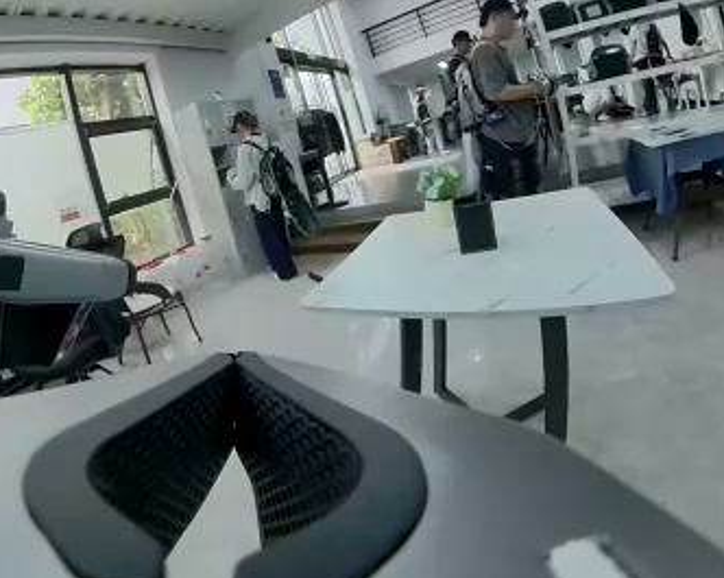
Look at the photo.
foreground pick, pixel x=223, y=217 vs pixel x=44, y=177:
Pixel x=44, y=177
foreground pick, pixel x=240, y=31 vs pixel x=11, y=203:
Pixel x=11, y=203
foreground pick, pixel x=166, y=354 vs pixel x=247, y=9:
Pixel x=166, y=354
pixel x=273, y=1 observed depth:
2.70 m
